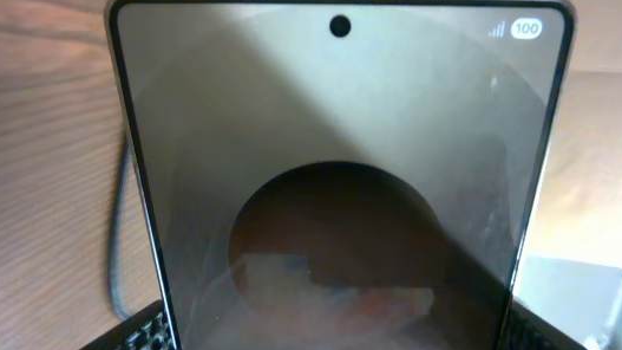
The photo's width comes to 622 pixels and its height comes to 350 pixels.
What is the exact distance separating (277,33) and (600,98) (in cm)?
84.4

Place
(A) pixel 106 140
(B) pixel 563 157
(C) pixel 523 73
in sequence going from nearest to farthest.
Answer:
(C) pixel 523 73
(A) pixel 106 140
(B) pixel 563 157

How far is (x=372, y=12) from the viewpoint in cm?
6.8

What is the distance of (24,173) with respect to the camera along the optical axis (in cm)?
17.9

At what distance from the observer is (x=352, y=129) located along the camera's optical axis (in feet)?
0.25

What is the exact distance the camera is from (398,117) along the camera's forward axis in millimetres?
74

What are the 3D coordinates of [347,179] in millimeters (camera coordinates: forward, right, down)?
(79, 8, 1)

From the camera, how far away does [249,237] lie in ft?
0.28

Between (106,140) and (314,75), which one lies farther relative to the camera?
(106,140)

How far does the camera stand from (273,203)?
0.08 m

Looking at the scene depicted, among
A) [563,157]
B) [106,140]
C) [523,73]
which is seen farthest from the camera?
[563,157]

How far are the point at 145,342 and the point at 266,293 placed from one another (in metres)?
0.03

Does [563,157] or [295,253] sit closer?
[295,253]

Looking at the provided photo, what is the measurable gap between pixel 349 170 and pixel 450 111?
2.3 centimetres

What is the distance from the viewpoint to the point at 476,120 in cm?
7.3

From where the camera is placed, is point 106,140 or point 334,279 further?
point 106,140

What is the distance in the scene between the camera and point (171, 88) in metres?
0.07

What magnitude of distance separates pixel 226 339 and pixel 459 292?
0.06 metres

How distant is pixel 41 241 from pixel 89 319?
0.06 m

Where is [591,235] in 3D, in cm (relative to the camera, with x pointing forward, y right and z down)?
(77.6, 60.5, 13.1)

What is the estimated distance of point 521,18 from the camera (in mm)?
66

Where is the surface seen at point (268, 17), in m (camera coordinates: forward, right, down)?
(0.070, -0.007, -0.028)

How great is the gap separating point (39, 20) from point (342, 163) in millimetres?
175
